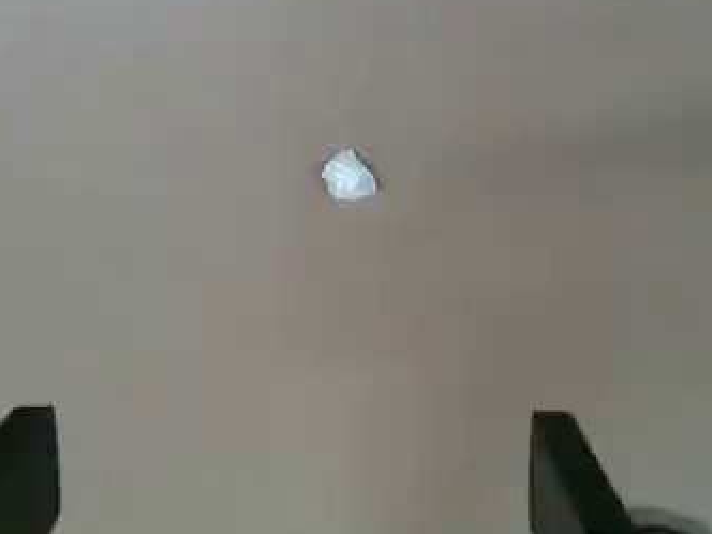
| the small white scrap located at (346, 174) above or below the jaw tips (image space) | Above. |
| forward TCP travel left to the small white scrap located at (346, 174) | 16.2 inches. |
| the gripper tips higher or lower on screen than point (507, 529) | Higher. |
